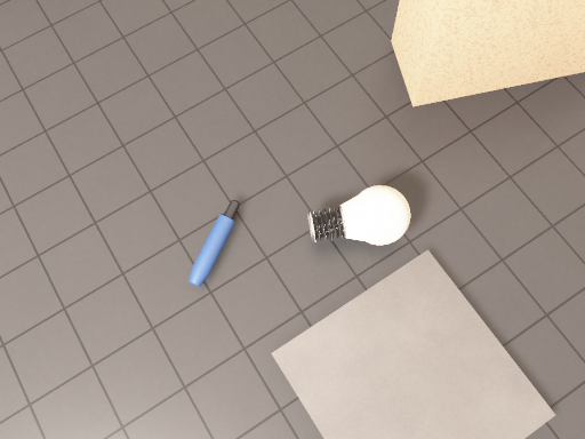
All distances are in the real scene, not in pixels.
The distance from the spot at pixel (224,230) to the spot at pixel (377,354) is 0.099 meters.
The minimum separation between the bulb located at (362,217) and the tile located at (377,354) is 0.013 meters.
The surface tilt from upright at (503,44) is 0°.
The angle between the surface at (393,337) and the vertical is 90°.
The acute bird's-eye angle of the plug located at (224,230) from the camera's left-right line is 66°.
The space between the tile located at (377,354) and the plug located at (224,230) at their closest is 0.050 meters.
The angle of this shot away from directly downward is 20°.
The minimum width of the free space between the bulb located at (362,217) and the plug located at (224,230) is 0.038 meters.
